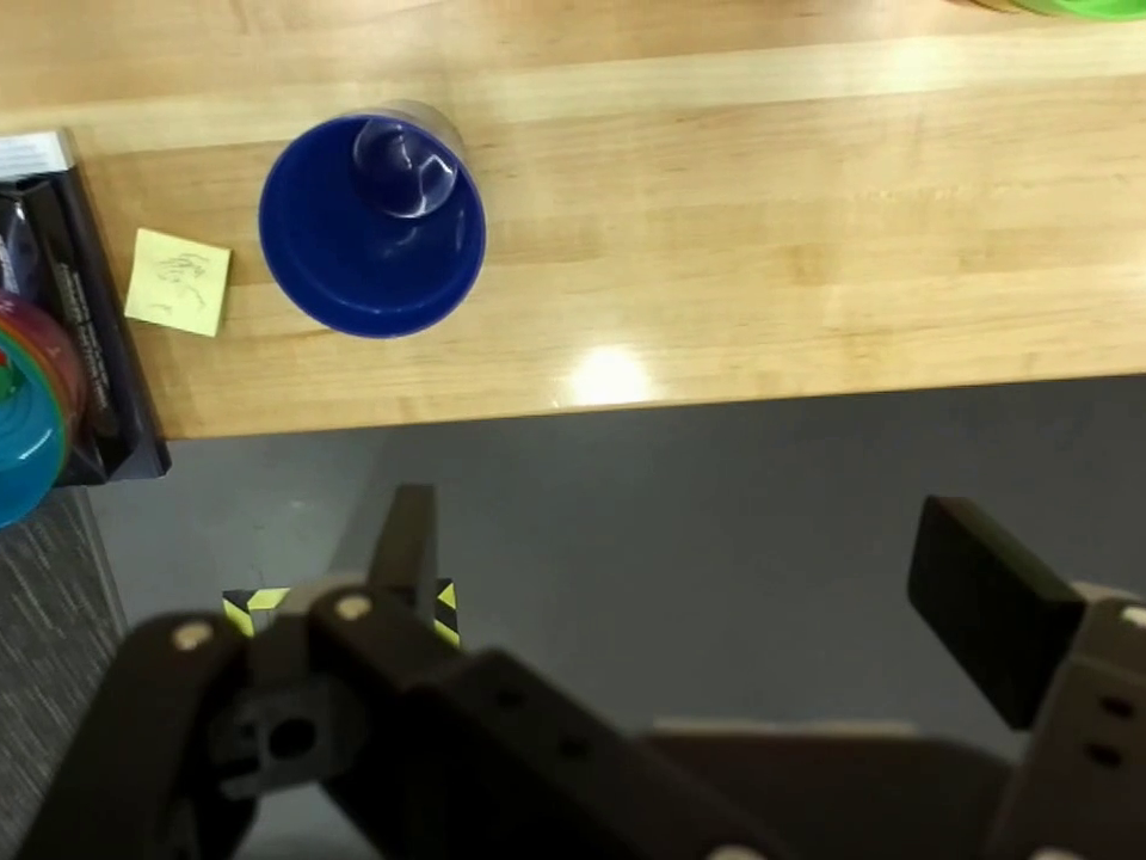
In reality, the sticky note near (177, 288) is 50 millimetres wide.
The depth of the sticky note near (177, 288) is 495 millimetres.
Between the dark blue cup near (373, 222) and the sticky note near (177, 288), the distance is 124 millimetres.
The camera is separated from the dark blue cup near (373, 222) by 463 millimetres.
